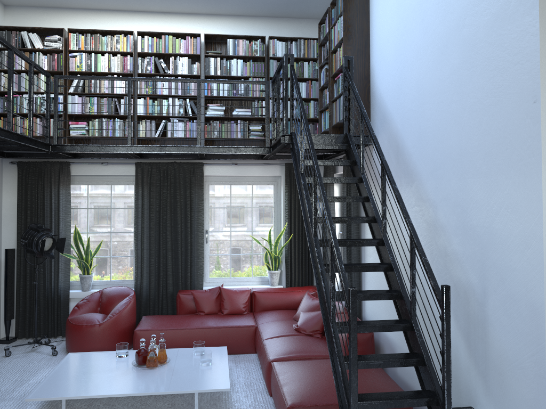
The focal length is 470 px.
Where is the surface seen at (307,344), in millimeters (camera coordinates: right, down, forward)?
(348, 1608, 4780)

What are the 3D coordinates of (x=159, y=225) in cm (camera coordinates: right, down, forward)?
(-158, 56, 656)

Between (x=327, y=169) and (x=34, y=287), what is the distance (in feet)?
13.9

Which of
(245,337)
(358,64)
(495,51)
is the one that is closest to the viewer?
(495,51)

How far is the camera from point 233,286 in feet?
22.2

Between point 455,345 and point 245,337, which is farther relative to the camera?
point 245,337

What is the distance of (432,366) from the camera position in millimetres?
2970

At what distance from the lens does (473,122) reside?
2.99 m

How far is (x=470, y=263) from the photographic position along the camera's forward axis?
3.03 m

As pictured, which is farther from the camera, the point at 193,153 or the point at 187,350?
the point at 193,153

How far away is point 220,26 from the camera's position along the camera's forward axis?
6824 millimetres

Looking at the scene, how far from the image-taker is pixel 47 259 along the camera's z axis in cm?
634

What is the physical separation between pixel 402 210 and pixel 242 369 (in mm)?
2867

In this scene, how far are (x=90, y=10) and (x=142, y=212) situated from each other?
292 cm

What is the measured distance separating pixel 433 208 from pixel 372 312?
70.3 inches

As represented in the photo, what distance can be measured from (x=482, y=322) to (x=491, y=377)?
1.03ft

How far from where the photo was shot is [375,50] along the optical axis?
4.84 metres

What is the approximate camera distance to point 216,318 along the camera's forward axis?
5.88 meters

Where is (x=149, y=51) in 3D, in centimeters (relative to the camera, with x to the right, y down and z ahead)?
(-169, -183, 642)

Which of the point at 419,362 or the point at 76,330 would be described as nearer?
the point at 419,362

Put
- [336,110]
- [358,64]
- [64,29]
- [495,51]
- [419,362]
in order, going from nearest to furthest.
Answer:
[495,51] → [419,362] → [358,64] → [336,110] → [64,29]

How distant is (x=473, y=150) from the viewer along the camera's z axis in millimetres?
2995

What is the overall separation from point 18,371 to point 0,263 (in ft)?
5.85
